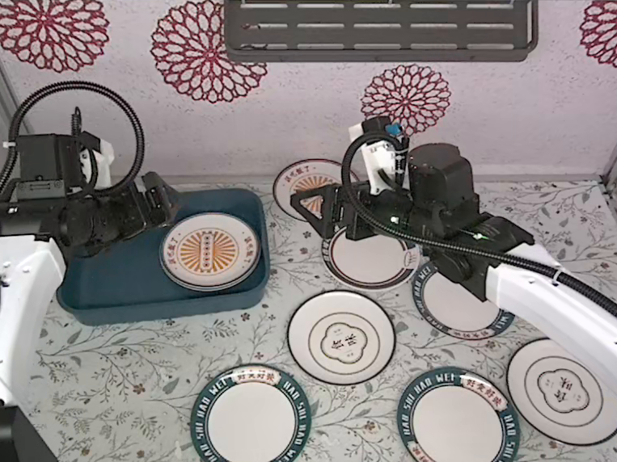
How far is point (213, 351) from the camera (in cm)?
99.3
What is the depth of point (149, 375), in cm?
96.5
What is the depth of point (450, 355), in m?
0.99
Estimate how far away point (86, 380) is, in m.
0.96
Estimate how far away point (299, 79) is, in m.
1.12
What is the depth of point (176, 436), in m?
0.90
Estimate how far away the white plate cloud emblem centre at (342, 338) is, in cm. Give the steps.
Physical size ≈ 18.6 cm
Opposite edges: (285, 338), (398, 338)
Size in pixels = 398 - 285 = 113 px
Focal length ≈ 600 px
Distance = focal length * physical size / size in pixels = 600 * 18.6 / 113 = 98.8 cm
